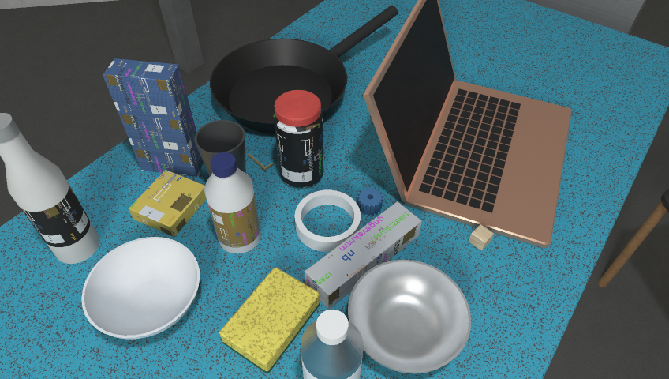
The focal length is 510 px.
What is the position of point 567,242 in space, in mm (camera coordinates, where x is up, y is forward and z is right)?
(-76, 729, 332)

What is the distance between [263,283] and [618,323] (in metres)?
1.420

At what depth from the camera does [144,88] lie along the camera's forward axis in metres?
0.679

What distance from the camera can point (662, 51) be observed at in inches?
40.75

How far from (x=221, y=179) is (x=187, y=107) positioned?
17.1cm

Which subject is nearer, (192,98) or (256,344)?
(256,344)

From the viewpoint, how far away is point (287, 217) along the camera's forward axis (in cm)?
75.5

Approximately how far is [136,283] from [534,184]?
593mm

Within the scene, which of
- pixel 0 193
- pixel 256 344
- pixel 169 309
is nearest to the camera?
pixel 256 344

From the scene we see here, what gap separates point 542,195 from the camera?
2.528 feet

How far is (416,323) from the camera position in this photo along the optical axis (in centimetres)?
64.3

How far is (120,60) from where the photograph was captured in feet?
2.268

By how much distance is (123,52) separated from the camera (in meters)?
2.543

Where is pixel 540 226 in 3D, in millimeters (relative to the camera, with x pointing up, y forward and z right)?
(-52, 733, 294)

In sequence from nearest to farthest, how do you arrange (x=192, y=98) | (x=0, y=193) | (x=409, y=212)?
(x=409, y=212)
(x=192, y=98)
(x=0, y=193)

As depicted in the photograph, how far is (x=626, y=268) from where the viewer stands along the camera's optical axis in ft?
5.750

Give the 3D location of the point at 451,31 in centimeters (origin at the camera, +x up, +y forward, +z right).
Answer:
(33.2, 107.7, 24.6)

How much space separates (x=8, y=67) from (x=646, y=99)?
2.651m

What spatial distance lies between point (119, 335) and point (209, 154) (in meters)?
0.254

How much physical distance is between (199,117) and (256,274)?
13.44 inches

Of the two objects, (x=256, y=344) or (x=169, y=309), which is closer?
(x=256, y=344)

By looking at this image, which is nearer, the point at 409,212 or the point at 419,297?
the point at 419,297

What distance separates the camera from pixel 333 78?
3.087ft
